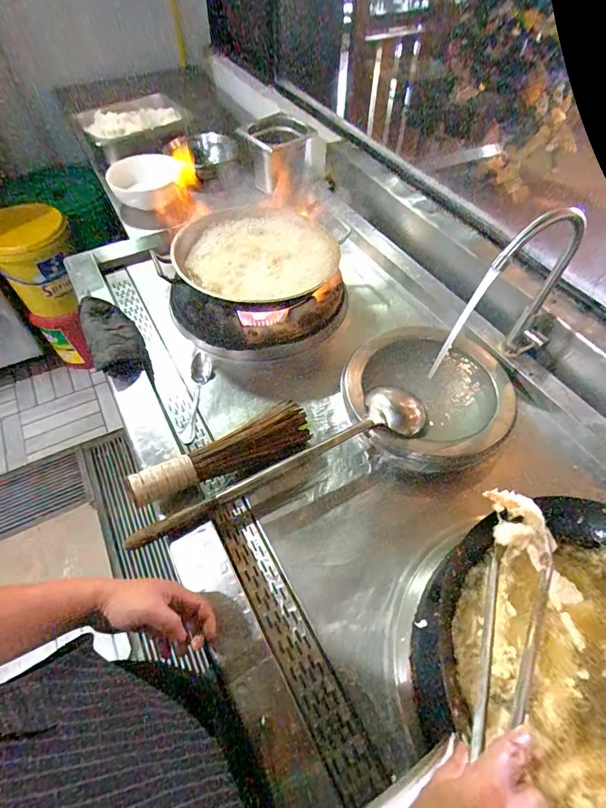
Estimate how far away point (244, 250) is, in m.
0.867
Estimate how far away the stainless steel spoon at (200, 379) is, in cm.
78.6
